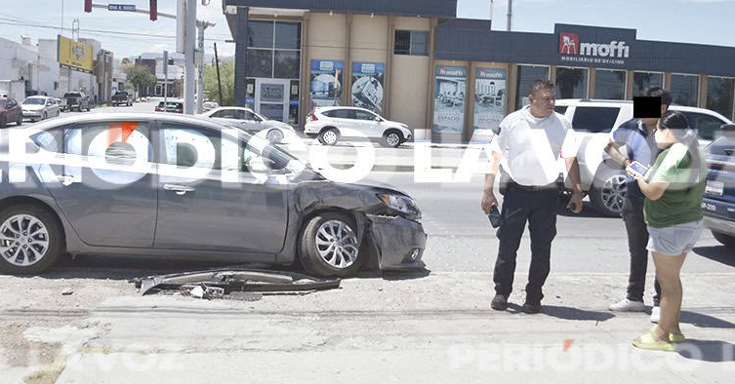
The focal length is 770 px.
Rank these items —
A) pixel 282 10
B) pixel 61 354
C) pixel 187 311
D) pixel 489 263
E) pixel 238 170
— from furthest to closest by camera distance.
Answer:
1. pixel 282 10
2. pixel 489 263
3. pixel 238 170
4. pixel 187 311
5. pixel 61 354

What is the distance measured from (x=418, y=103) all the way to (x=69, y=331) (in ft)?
98.1

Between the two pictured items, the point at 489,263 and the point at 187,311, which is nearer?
the point at 187,311

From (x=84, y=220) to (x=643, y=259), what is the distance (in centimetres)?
447

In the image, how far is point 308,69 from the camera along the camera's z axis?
108 ft

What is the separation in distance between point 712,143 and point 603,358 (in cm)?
507

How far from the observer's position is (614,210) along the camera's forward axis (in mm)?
11736

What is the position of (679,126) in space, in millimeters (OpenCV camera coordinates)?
(1995, -426, 5076)

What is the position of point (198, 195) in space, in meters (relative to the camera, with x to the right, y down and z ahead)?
(-1.40, 0.03, 6.31)

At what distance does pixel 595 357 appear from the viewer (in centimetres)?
497

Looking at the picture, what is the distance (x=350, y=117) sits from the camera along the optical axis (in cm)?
2696

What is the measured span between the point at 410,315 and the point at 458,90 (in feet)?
96.7

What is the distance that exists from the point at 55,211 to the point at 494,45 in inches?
1164

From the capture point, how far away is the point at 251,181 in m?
6.41

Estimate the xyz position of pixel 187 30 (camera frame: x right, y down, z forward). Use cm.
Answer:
(-365, -329, 1537)

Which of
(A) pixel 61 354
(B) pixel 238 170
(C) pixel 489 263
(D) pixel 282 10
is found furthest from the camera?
(D) pixel 282 10

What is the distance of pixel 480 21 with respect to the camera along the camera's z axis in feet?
160

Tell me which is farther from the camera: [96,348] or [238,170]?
[238,170]

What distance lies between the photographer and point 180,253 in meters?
6.40

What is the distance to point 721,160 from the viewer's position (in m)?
8.66

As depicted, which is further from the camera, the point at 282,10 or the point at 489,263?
the point at 282,10

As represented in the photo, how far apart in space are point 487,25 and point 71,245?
44.8 meters

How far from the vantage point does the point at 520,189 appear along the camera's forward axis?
574 cm
